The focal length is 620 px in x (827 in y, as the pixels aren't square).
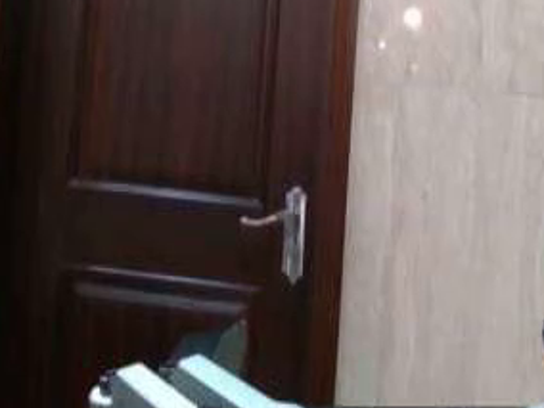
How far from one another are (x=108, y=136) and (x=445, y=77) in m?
0.710

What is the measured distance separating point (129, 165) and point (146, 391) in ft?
4.069

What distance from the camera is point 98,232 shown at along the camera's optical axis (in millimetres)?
1371

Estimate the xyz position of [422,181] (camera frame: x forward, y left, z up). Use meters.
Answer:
(1.139, -0.282, 0.033)

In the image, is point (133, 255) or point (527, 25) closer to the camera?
point (527, 25)

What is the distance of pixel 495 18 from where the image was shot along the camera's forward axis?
111.7 cm

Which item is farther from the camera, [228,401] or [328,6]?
[328,6]

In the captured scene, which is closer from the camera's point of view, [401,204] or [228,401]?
[228,401]

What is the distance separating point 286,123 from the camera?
1.292 metres

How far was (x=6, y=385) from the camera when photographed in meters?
1.407

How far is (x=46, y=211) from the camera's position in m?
1.395

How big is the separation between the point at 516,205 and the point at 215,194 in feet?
1.976

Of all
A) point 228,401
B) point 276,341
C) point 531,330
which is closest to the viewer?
point 228,401

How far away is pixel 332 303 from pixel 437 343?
20.0cm

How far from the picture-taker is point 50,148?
139.7cm

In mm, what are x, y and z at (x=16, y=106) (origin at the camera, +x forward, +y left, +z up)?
(1398, 532, 159)

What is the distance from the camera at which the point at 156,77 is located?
4.443 ft

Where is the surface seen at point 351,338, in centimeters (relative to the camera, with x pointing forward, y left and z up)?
(116.1, -15.0, -18.4)

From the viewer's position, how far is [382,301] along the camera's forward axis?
1.150m

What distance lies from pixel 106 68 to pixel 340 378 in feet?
2.276

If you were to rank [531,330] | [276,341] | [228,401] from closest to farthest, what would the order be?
[228,401]
[531,330]
[276,341]

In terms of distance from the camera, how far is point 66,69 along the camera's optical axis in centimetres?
139.5

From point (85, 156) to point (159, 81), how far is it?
0.645 feet
